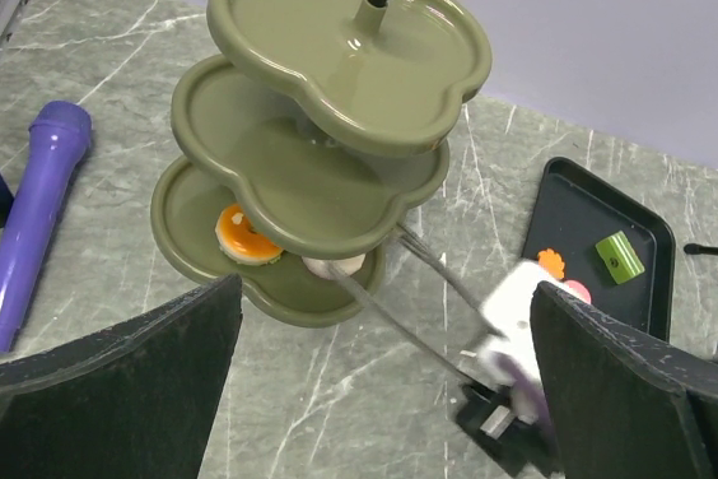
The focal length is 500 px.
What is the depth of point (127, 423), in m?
0.089
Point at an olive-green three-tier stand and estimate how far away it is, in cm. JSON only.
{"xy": [320, 119], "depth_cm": 29.8}
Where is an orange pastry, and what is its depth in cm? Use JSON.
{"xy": [243, 245], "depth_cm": 48.4}
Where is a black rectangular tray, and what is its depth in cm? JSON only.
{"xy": [579, 210], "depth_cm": 73.3}
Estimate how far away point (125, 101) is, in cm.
53.6
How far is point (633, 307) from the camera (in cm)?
69.6
